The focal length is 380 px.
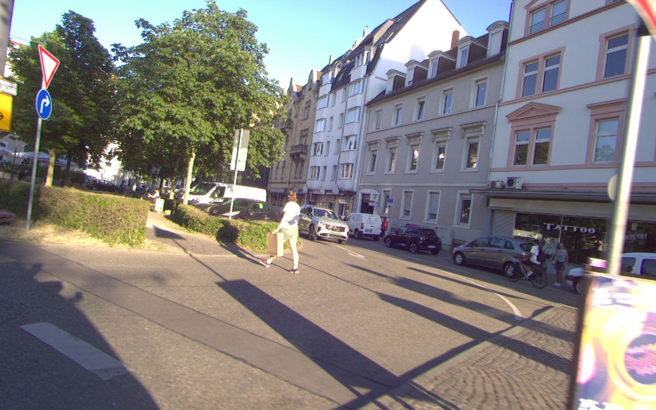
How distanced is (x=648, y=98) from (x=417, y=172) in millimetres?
27710

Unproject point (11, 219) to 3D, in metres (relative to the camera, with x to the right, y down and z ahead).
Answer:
(-7.71, 0.34, 9.34)

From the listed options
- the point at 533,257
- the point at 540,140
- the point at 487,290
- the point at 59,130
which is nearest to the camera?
the point at 487,290

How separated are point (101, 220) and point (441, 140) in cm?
2341

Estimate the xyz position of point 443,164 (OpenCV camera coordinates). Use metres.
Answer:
(8.01, -2.69, 26.54)

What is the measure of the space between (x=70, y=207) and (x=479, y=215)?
20998 mm

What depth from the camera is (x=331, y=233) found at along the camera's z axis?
750 inches

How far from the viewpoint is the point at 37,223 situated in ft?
30.0

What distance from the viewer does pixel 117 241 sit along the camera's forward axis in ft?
26.8

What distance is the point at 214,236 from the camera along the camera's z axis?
11.8m

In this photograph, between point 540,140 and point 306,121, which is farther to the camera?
point 306,121

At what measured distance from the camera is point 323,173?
44.1m

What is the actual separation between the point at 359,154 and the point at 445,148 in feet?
38.6

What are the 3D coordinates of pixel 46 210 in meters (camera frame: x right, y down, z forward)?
(-6.93, 0.14, 9.45)

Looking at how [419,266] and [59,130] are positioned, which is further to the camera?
[59,130]

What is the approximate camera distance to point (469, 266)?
60.4 ft

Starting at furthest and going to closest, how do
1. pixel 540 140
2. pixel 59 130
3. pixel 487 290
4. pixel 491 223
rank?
pixel 491 223 → pixel 540 140 → pixel 59 130 → pixel 487 290

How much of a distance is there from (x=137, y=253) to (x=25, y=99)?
15679 millimetres

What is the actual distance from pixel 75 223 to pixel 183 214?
5729mm

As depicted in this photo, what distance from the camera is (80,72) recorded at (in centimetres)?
2022

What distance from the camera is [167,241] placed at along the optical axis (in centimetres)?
979

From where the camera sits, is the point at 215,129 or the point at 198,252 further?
the point at 215,129

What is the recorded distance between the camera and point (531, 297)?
10.8m
